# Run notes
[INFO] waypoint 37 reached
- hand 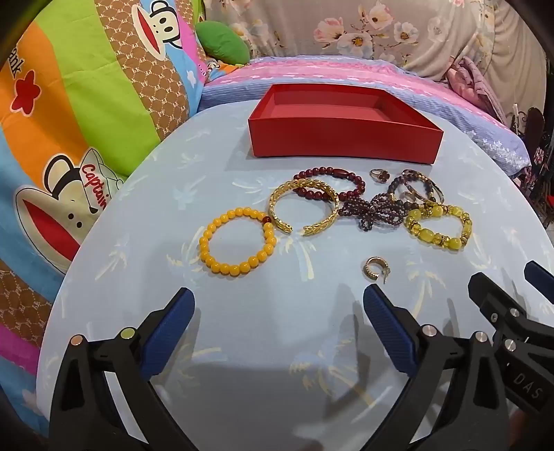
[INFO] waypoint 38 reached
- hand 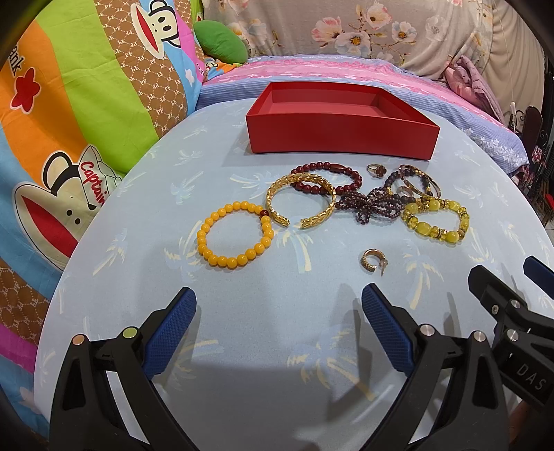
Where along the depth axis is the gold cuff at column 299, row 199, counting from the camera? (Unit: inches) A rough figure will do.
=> 7 inches, roughly.
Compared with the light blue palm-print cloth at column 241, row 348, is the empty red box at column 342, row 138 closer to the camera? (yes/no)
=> No.
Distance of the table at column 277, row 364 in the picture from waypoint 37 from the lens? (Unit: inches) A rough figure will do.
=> Around 4 inches.
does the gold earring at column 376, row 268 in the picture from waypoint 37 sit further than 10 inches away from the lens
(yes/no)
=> No.
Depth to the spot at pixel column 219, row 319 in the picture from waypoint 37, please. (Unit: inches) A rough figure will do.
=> Close to 5 inches.
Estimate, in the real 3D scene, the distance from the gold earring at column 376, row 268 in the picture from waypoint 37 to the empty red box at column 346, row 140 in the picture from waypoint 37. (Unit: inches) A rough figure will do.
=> Roughly 6 inches in a straight line.
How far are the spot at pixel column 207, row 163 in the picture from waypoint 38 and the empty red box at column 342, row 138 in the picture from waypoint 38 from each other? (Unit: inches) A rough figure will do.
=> About 6 inches, straight-line.
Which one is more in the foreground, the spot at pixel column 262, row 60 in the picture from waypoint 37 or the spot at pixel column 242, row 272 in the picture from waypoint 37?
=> The nearer one is the spot at pixel column 242, row 272 in the picture from waypoint 37.
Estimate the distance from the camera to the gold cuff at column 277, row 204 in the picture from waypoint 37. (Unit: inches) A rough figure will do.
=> It's roughly 8 inches from the lens.
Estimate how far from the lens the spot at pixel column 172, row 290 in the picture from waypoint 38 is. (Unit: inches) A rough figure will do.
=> Roughly 5 inches.
